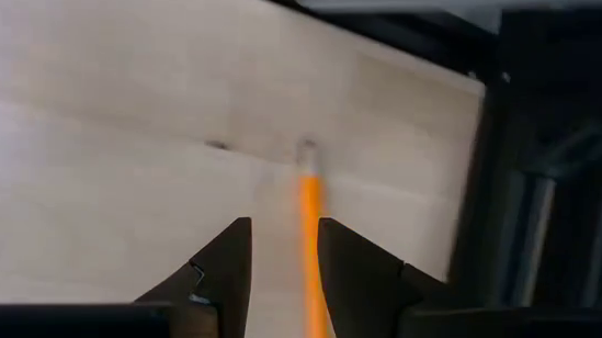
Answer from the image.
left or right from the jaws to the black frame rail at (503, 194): right
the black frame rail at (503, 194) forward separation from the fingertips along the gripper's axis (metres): 0.04
